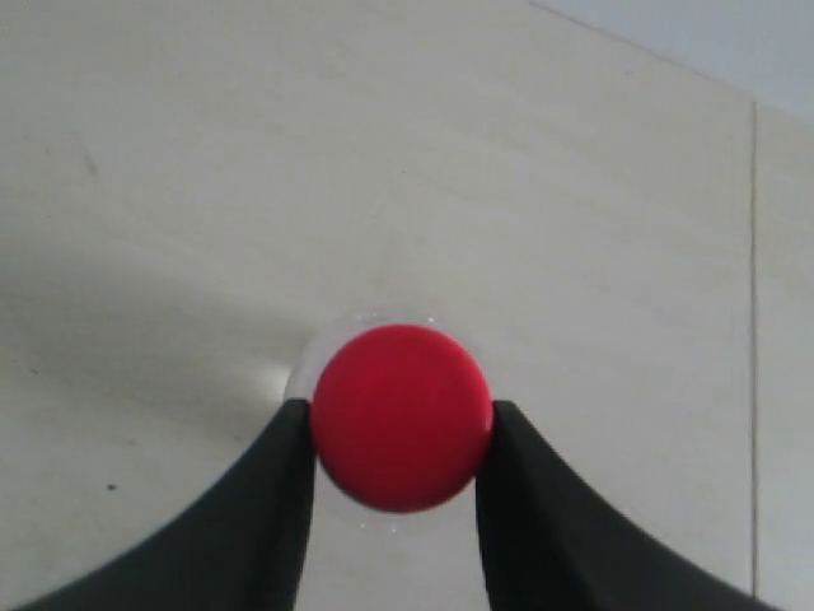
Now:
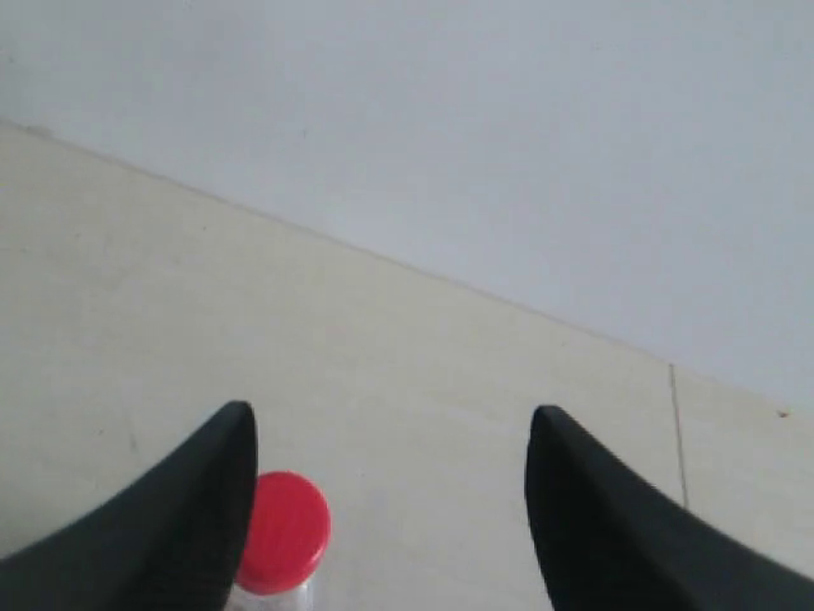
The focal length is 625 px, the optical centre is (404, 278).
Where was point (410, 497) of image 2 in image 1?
[428, 244]
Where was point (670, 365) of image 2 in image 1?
[757, 100]
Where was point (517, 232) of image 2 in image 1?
out of view
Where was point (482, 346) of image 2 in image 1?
[526, 69]
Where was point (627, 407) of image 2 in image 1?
[697, 149]
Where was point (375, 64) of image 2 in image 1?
out of view
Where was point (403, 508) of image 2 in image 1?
[420, 256]
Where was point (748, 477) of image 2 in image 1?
out of view
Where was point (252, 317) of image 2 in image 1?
[228, 17]
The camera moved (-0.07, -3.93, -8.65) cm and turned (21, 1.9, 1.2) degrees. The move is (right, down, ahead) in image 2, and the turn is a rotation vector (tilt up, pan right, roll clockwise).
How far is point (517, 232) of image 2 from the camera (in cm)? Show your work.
Match in image 1: out of view, so can't triangulate
Depth ≈ 49.2 cm
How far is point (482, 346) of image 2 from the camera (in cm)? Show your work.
Match in image 1: (526, 69)
Lens distortion: small
Corrected for the turn = (526, 69) rotated by (-21, -1.9, -1.2) degrees = (497, 304)
Disparity in y = 304 - 346 = -42 px
Pixels from centre = 304 - 278 = 26 px
Depth = (focal length × move down - pixels from centre × move ahead) / disparity = (625 × (-3.93) - 26 × (-8.65)) / (-42) = (-2456.25 - (-224.9)) / (-42) = -2231.35 / (-42) = 53.1 cm
